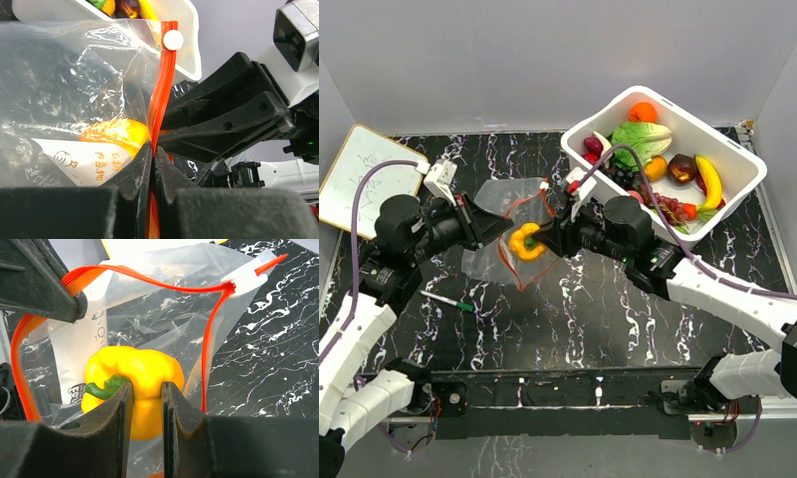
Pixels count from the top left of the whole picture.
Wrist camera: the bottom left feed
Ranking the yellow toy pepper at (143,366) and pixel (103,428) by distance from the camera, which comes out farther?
The yellow toy pepper at (143,366)

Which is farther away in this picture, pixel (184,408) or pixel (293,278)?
Pixel (293,278)

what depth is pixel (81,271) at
Approximately 11.8cm

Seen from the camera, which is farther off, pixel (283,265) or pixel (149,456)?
Pixel (283,265)

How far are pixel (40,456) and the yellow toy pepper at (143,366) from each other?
Approximately 11.1cm

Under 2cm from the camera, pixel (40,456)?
No

